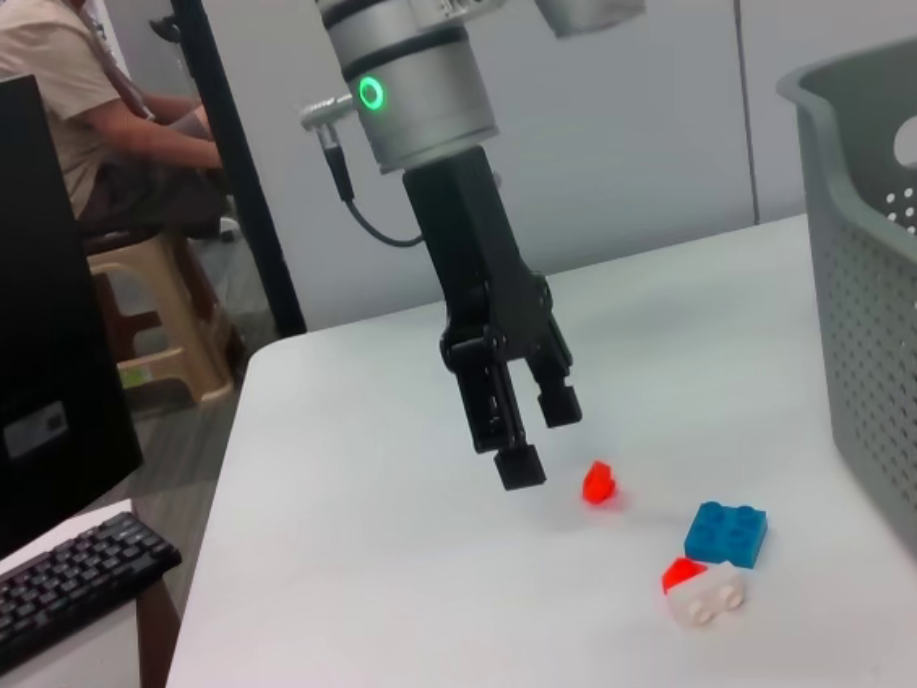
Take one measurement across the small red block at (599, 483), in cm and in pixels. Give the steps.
Physical span ~ 2.2 cm
Endpoints: (590, 503), (609, 465)
Apparent span = sqrt((609 - 590)**2 + (503 - 465)**2) = 42 px
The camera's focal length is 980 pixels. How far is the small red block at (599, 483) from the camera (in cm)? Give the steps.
Depth = focal length * physical span / apparent span = 980 * 2.2 / 42 = 51.3 cm
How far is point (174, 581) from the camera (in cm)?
172.6
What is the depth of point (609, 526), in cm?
49.1
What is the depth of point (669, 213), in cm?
81.7
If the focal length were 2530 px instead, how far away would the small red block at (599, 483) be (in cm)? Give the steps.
Depth = focal length * physical span / apparent span = 2530 * 2.2 / 42 = 132.5 cm
